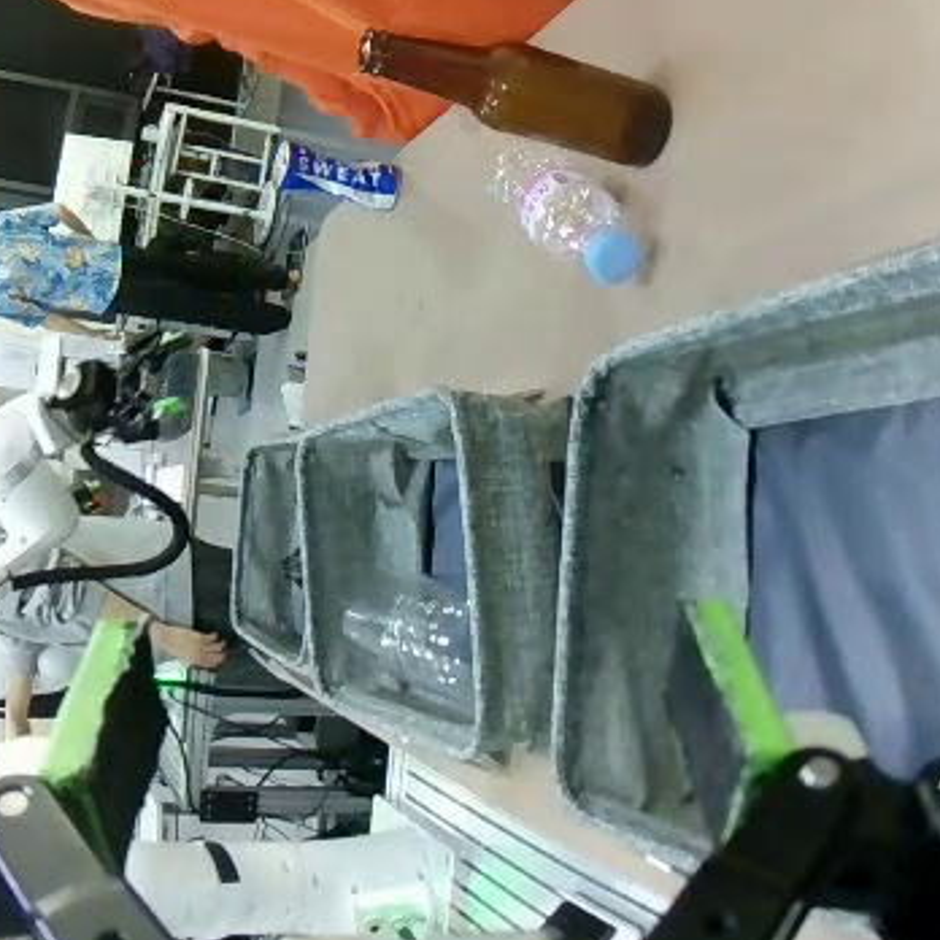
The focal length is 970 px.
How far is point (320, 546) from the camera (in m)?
0.79
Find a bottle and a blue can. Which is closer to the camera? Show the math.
Bottle: at (541, 95), depth ≈ 54.1 cm
Blue can: at (379, 182), depth ≈ 103.0 cm
Depths: 54.1 < 103.0
Closer to the camera: bottle
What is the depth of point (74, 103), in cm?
586.5
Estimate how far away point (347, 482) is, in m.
0.81
